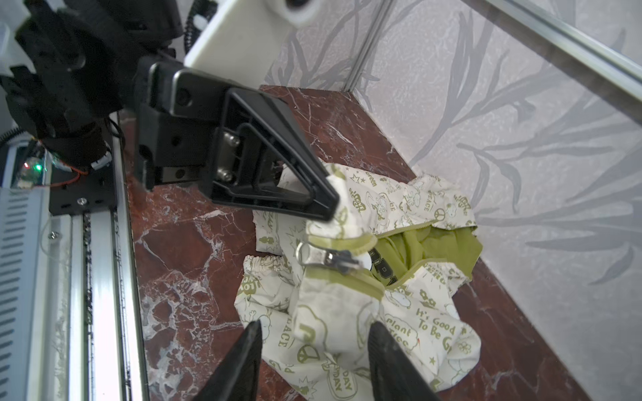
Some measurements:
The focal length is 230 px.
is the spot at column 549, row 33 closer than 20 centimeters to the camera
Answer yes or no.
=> No
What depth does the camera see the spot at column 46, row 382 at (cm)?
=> About 22.6 centimeters
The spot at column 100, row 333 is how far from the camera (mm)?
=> About 261 millimeters
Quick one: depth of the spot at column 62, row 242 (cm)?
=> About 29.5 centimeters
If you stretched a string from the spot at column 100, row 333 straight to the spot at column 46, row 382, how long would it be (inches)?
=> About 1.9 inches
